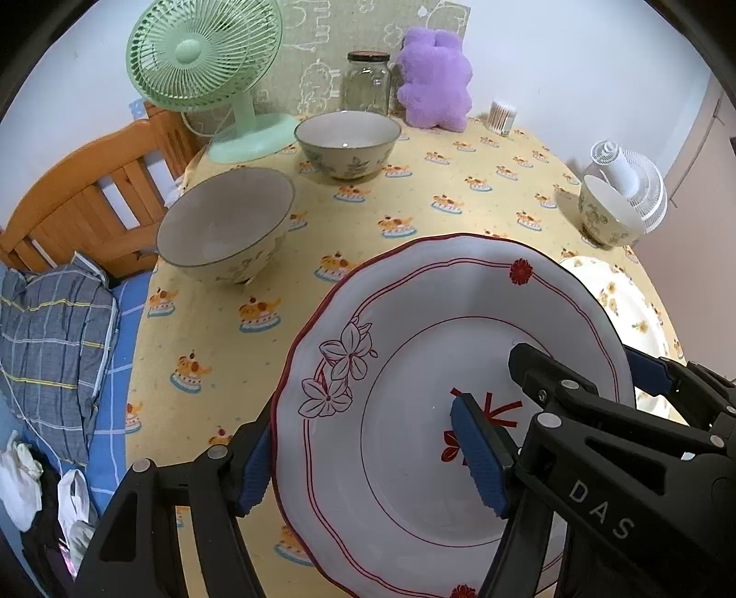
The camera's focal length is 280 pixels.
Question: Please report the distance between the lens and pixel <316, 392>. Report lengths in centimeters. Round it. Return JSON.
Answer: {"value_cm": 10}

Question: how far away is pixel <269, 126> from the camera in this shot
Report lengths in centimeters. Round it. Return JSON.
Answer: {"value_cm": 37}

Question: Work out how far pixel <357, 342> is from the camera's viewpoint. Report lengths in centimeters. Round it. Return JSON.
Answer: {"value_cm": 11}

Question: Pixel <324, 149>: less than 41 centimetres from camera? Return JSON.
Answer: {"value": true}

Question: whether pixel <171, 187> is farther from the viewer than pixel <276, 97>
Return JSON.
Answer: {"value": true}

